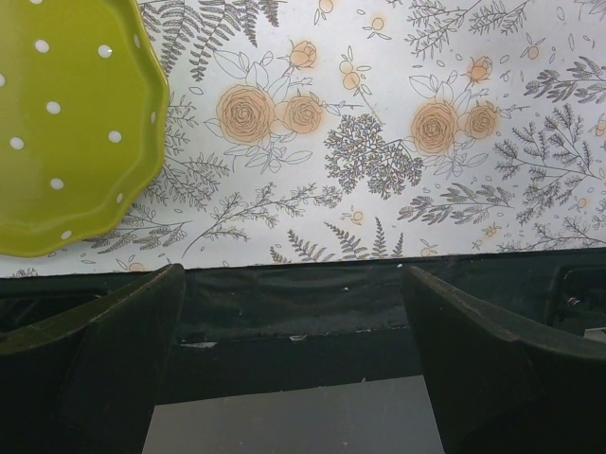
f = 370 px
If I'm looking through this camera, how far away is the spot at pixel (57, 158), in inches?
9.3
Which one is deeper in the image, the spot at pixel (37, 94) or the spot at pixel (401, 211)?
spot at pixel (401, 211)
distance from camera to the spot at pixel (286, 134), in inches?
10.6
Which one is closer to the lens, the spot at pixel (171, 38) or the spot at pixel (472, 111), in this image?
spot at pixel (171, 38)
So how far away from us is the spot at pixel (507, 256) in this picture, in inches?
13.4
